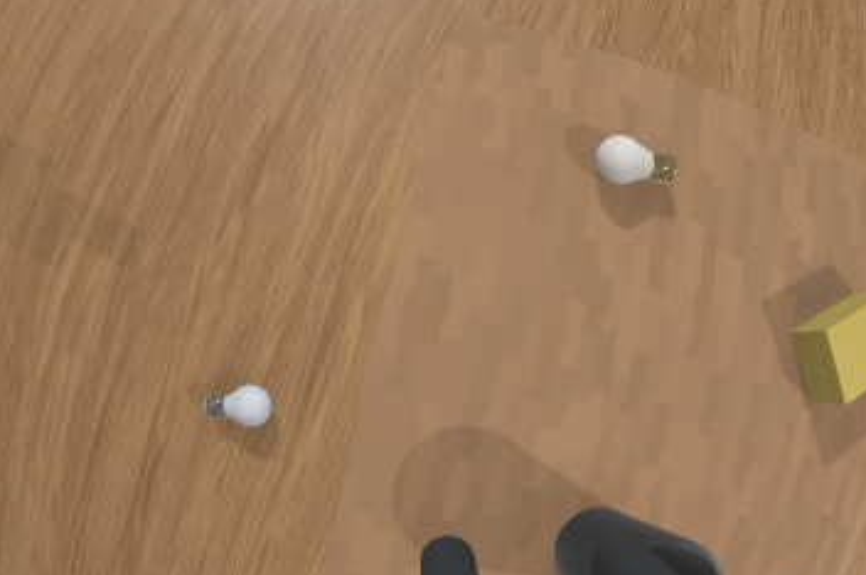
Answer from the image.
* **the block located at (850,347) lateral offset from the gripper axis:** 25.6 cm to the right.
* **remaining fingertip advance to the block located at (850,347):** 17.8 cm.
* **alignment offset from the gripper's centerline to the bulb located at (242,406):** 12.9 cm to the left, then 1.3 cm up.
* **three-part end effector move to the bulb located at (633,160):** 9.8 cm to the right, then 15.6 cm up, then 18.8 cm forward.
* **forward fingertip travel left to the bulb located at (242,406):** 18.0 cm.
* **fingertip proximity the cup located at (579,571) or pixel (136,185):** The cup located at (579,571).
